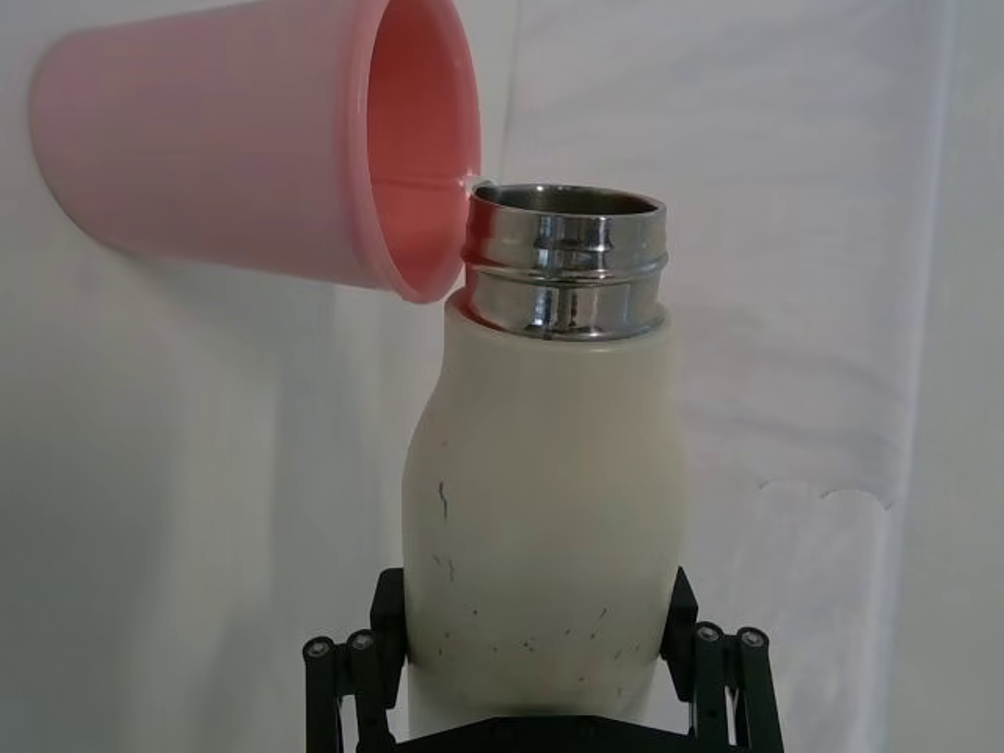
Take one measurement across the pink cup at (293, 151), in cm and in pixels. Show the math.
Physical size ≈ 9.9 cm
Edges: (36, 151), (479, 151)
Apparent size = 479 - 36 = 443 px
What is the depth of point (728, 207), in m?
0.424
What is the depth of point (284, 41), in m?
0.108
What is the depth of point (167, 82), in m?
0.116
